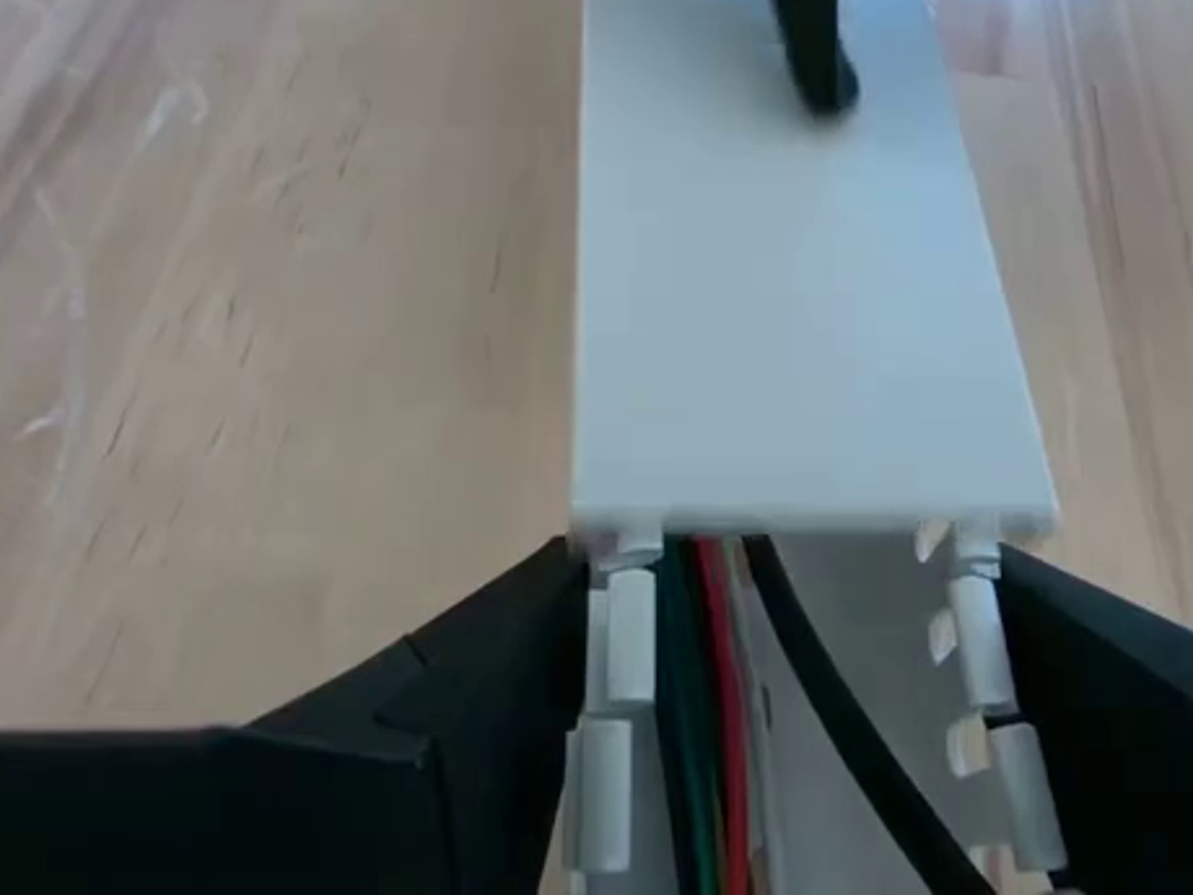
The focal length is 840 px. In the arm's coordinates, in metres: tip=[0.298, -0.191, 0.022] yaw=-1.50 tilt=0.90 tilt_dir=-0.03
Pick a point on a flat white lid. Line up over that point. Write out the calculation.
Flat white lid: pixel (787, 273)
Spot straight below the gripper: (754, 583)
Gap right in the image ≈ 0.000 m
Gap up in the image ≈ 0.029 m
Image right, in the arm's axes = (cos(yaw), sin(yaw)) = (cos(-1.50), sin(-1.50)) = (0.071, -0.997)
Image up, in the arm's axes = (-sin(yaw), cos(yaw)) = (0.997, 0.071)
Move = gap right · image right + gap up · image up = 0.000 · (0.071, -0.997) + 0.029 · (0.997, 0.071) = (0.029, 0.002) m
Target = tip + move = (0.298, -0.191) + (0.029, 0.002) = (0.327, -0.189) m
Length of the move = √(0.029² + 0.002²) = 0.029 m
Lined up already (within 0.02 m)? 0.029 ≥ 0.02, so no
